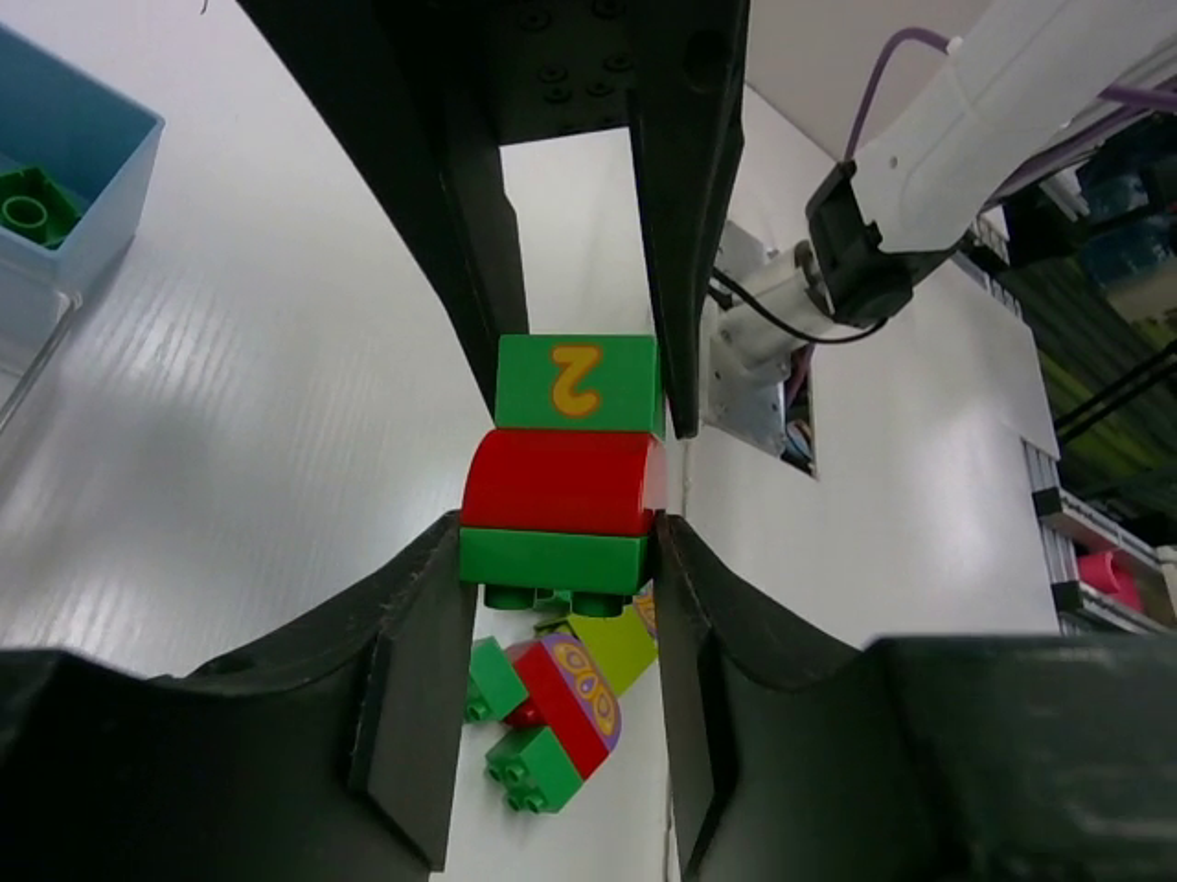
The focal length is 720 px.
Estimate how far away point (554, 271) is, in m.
0.464
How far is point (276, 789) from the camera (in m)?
0.055
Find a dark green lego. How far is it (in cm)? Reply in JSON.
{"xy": [39, 212], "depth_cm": 27.3}
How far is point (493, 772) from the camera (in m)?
0.326
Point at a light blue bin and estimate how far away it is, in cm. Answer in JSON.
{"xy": [70, 127], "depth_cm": 27.1}
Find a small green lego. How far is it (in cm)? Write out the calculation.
Location: (537, 776)
Edges: (508, 735), (559, 809)
Apparent span = sqrt((559 - 508)**2 + (809 - 735)**2) = 90 px
True span ~ 3.9 cm
Distance from the camera = focal length * true span / apparent span = 720 * 3.9 / 90 = 31.2 cm
